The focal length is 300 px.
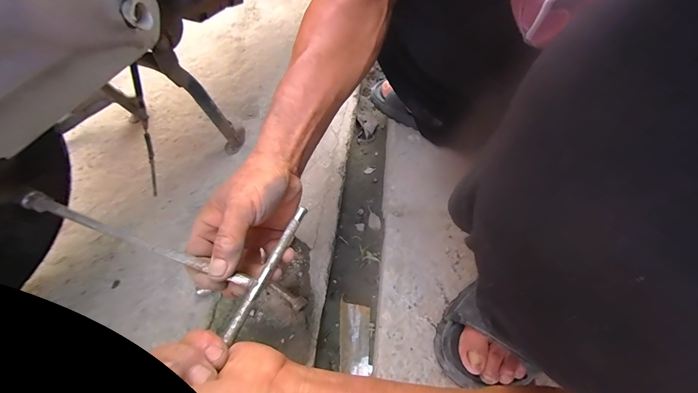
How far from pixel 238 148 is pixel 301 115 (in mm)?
332

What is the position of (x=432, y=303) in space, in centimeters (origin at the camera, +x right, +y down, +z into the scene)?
(11.9, 15.3, 43.0)

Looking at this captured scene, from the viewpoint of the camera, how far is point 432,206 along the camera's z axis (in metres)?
0.513

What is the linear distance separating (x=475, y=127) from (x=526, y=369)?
1.097ft

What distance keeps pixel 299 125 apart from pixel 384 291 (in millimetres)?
270

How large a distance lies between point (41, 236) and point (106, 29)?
285 millimetres

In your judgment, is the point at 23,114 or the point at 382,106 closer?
the point at 23,114

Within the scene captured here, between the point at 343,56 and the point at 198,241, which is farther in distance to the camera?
the point at 343,56

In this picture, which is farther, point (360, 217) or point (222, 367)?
point (360, 217)

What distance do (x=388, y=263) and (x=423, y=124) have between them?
251 mm

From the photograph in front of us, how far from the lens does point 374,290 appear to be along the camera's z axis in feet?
1.566

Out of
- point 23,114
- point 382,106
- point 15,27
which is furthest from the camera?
point 382,106

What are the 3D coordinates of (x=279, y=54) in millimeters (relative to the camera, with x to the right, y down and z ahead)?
(-175, -358, 759)

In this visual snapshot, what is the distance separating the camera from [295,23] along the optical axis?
2.824 feet

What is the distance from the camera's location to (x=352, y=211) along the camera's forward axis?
0.559 metres

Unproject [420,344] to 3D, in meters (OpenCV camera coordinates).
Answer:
(0.094, 0.197, 0.400)

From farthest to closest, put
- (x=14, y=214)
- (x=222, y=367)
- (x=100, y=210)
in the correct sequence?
1. (x=100, y=210)
2. (x=14, y=214)
3. (x=222, y=367)

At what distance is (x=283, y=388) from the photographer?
0.593 feet

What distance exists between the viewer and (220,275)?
0.786 ft

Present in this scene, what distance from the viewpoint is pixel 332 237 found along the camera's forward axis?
0.483 meters

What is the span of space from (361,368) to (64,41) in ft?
1.549

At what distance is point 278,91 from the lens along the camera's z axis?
0.303 meters

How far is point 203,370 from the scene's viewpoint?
0.615 ft
